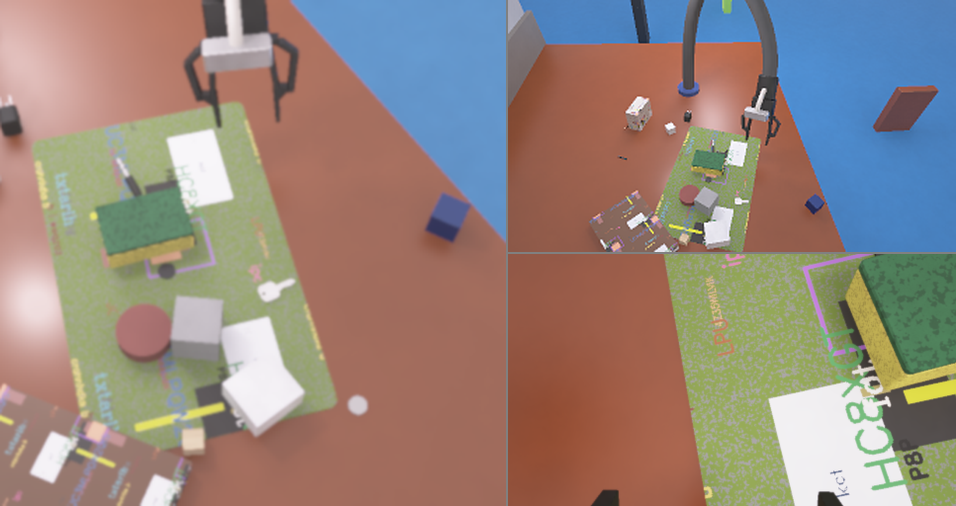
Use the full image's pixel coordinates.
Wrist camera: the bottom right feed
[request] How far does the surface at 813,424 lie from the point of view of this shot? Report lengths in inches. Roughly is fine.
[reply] 7 in
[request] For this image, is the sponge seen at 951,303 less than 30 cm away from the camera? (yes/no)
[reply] yes
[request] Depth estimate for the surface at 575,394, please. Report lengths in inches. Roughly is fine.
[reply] 8 in
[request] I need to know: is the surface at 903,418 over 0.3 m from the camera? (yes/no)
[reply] no
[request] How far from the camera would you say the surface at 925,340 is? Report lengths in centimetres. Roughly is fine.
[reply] 16 cm
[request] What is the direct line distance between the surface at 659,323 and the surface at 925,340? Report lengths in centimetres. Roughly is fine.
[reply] 15 cm
